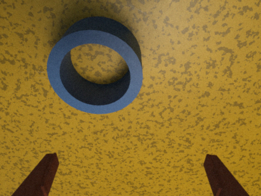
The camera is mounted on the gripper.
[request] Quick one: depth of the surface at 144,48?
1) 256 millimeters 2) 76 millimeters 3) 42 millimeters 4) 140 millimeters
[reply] 1)
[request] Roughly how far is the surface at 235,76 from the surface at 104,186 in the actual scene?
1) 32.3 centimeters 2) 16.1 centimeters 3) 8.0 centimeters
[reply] 1)
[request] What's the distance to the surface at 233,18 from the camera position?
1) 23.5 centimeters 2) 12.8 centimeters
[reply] 1)
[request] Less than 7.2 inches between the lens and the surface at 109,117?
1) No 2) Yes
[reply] 1)
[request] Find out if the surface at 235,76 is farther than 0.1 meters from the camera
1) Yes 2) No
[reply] 1)
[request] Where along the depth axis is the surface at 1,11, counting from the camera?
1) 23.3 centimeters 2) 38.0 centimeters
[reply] 1)
